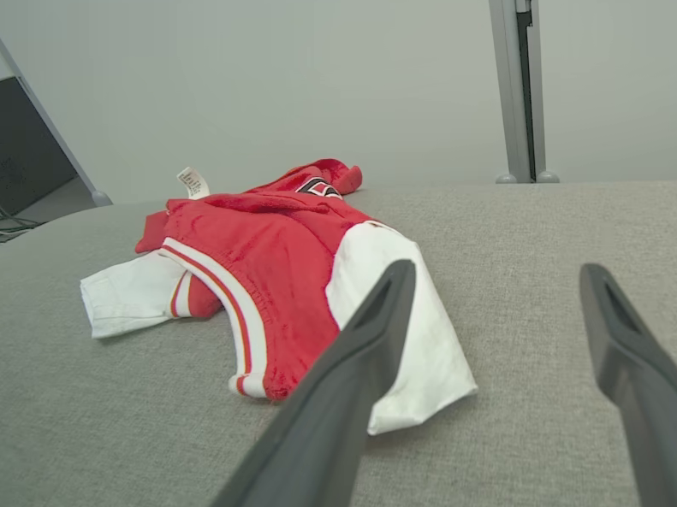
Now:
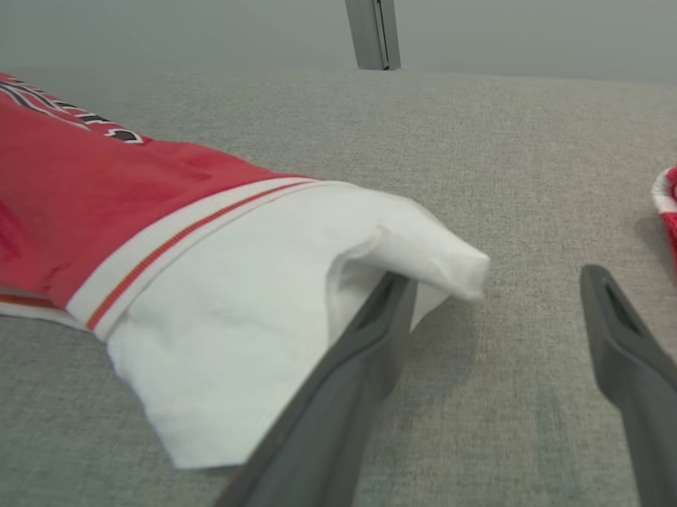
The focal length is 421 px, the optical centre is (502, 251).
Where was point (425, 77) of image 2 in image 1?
[611, 189]
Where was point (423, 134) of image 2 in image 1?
[639, 244]
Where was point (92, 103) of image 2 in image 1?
hidden
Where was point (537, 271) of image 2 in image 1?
out of view
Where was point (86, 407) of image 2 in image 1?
[477, 475]
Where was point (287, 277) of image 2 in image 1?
hidden
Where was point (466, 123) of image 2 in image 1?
[670, 231]
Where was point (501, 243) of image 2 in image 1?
out of view
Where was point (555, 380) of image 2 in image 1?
out of view
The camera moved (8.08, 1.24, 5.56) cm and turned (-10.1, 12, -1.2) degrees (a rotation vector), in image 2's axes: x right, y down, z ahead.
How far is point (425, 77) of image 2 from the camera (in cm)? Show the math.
Match in image 1: (611, 189)
Lens distortion: small
Without the rotation = (611, 189) rotated by (10.1, -12, 1.2) degrees = (525, 115)
Shift in x = 525 − 425 = 100 px
Pixels from centre = 525 − 502 = 23 px
Depth = (focal length × move right − pixels from centre × move ahead) ÷ shift = (421 × 8.08 − 23 × 5.56) ÷ 100 = (3401.68 − 127.88) ÷ 100 = 3273.8 ÷ 100 = 32.7 cm
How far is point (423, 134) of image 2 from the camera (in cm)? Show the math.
Match in image 1: (639, 244)
Lens distortion: small
Without the rotation = (639, 244) rotated by (10.1, -12, 1.2) degrees = (549, 172)
Shift in x = 549 − 423 = 126 px
Pixels from centre = 549 − 502 = 47 px
Depth = (focal length × move right − pixels from centre × move ahead) ÷ shift = (421 × 8.08 − 47 × 5.56) ÷ 126 = (3401.68 − 261.32) ÷ 126 = 3140.36 ÷ 126 = 24.9 cm
